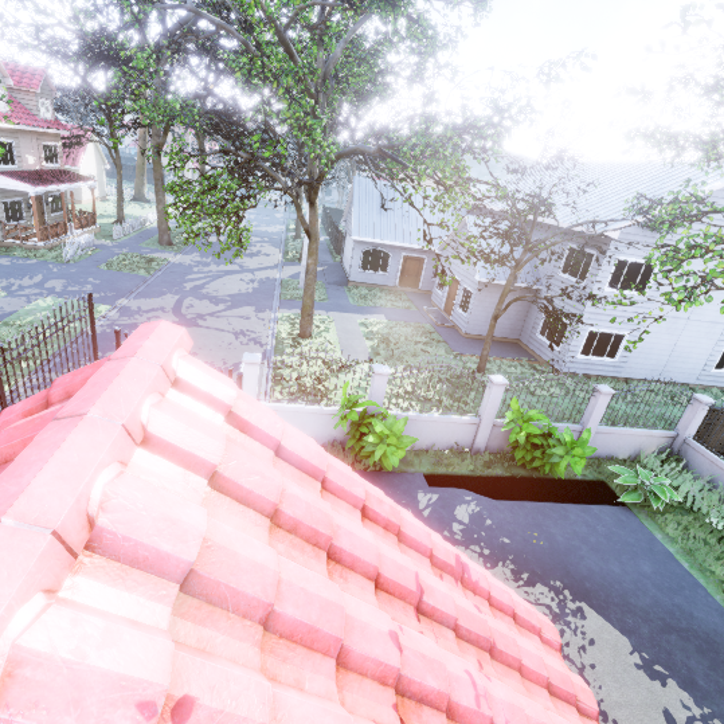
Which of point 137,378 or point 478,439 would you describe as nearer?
point 137,378

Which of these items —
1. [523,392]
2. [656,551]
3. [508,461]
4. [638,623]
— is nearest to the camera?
[638,623]

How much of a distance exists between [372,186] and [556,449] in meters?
22.7

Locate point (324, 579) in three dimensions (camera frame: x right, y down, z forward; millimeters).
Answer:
(-180, 1032, 2022)

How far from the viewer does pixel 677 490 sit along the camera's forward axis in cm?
1214

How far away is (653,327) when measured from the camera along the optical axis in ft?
61.7

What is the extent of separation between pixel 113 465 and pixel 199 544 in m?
0.44

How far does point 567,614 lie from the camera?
832 cm

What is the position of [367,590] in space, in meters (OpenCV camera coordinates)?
(0.03, 1.25, 2.34)

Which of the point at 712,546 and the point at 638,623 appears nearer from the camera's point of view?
the point at 638,623

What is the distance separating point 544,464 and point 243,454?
37.2 feet

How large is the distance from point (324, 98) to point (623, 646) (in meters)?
17.6

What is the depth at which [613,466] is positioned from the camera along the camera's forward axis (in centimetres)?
1257

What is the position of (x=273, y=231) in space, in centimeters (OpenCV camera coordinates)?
(-934, -1364, 4500)

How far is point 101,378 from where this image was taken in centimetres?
199

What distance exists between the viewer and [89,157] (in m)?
40.9

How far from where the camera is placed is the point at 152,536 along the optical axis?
1493 millimetres

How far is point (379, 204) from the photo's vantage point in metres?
28.0

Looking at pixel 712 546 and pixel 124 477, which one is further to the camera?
pixel 712 546

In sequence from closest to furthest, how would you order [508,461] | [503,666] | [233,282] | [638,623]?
[503,666]
[638,623]
[508,461]
[233,282]

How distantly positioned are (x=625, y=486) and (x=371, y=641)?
42.8ft

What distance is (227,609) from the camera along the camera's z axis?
1576 mm

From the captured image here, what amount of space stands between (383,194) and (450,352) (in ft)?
45.5
